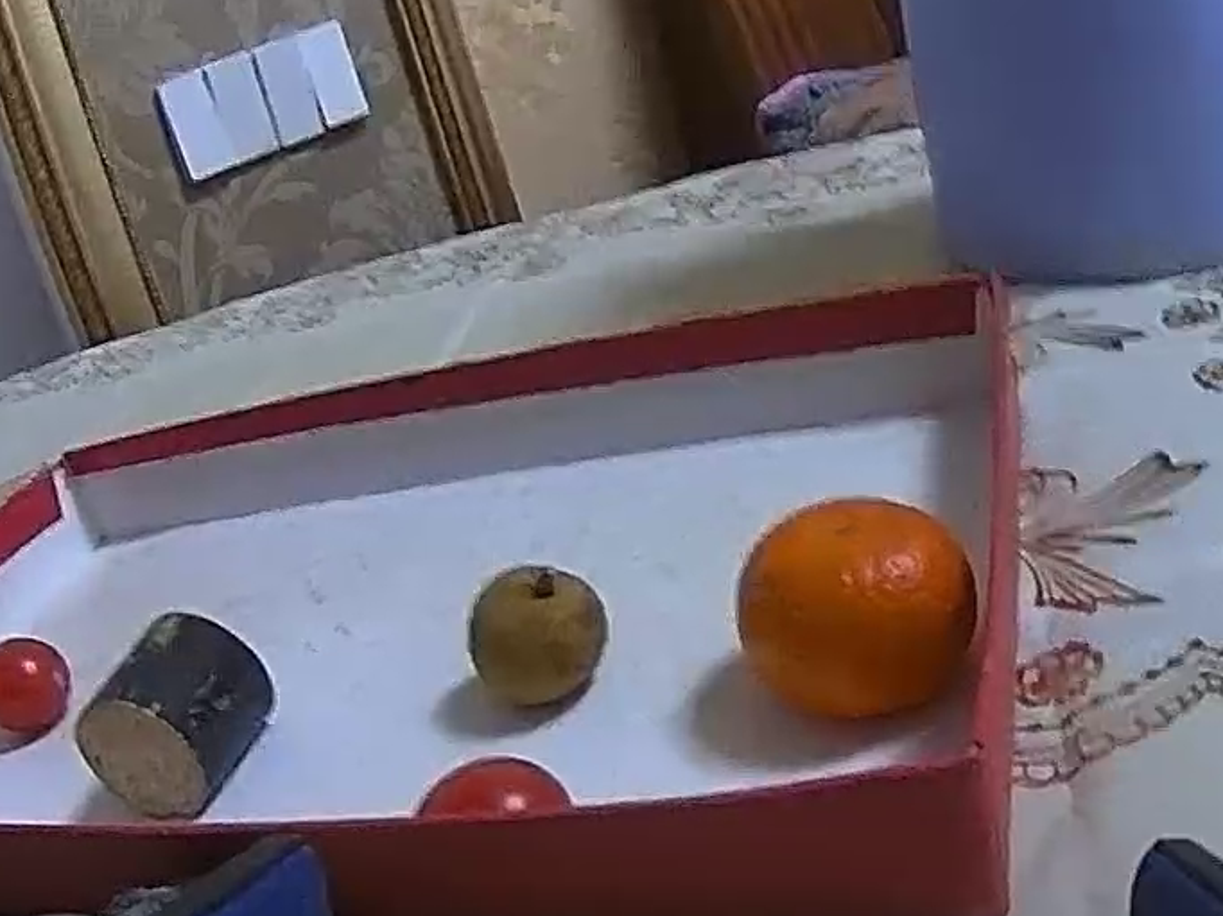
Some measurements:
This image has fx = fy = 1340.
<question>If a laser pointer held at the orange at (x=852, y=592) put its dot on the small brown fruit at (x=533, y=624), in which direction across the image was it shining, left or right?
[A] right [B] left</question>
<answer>B</answer>
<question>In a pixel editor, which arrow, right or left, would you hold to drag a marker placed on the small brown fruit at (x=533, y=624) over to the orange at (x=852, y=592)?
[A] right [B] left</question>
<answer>A</answer>
